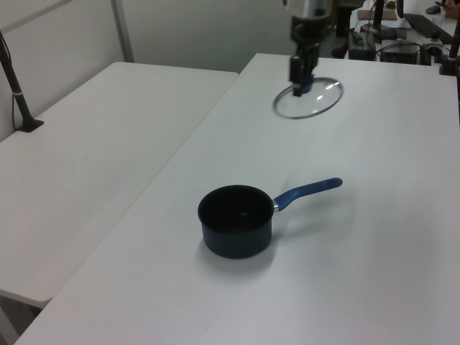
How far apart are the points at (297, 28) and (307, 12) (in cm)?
4.3
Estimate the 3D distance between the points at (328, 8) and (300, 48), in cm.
9.7
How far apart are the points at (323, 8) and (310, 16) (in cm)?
3.0
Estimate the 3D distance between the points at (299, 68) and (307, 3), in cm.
13.2
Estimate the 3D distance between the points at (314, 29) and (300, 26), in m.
0.031
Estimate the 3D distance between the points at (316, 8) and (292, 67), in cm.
12.9
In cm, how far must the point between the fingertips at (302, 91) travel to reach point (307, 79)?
3.5
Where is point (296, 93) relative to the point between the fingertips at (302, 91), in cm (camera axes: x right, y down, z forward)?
-1.9, 1.0, -3.5
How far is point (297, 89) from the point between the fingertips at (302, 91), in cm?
4.7
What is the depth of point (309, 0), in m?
0.886
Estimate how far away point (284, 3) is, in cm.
98.3
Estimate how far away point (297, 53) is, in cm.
95.6
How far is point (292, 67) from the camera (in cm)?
95.2
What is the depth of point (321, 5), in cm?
89.2
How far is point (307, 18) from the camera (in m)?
0.918
